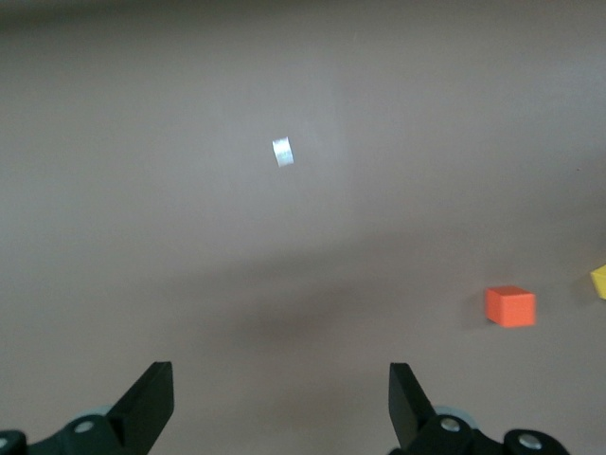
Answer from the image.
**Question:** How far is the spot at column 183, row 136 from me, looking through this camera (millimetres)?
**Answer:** around 541 millimetres

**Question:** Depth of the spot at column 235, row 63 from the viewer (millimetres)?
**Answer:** around 534 millimetres

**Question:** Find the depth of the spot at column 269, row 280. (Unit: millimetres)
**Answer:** around 570 millimetres

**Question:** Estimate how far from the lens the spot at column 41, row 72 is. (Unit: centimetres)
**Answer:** around 51.9 centimetres

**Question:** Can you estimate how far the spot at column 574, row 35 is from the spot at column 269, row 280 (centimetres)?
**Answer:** around 59.8 centimetres

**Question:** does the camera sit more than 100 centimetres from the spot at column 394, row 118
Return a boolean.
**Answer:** false

